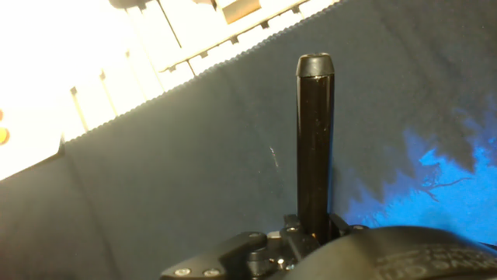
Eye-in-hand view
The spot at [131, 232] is 0cm above the tabletop.
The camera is 43cm above the tabletop.
